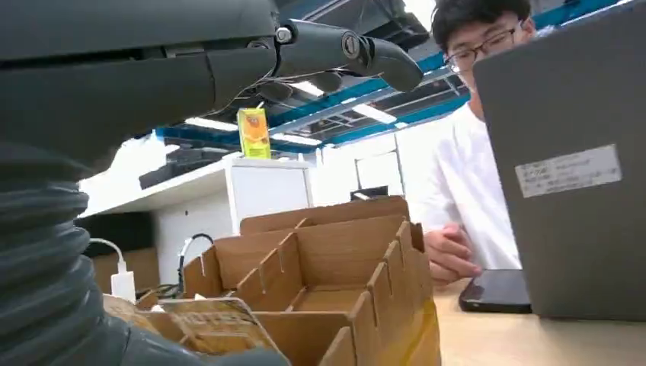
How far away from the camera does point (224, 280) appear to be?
0.320m

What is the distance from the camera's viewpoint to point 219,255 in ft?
1.052

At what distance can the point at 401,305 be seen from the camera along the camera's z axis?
0.199 m

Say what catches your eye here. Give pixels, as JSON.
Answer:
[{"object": "box", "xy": [336, 267]}]

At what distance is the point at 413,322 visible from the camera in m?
0.215

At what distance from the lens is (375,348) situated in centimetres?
15.9

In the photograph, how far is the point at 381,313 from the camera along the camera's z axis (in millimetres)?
170

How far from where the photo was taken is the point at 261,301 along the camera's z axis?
23.9 centimetres

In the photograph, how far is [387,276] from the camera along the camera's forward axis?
18.5 cm
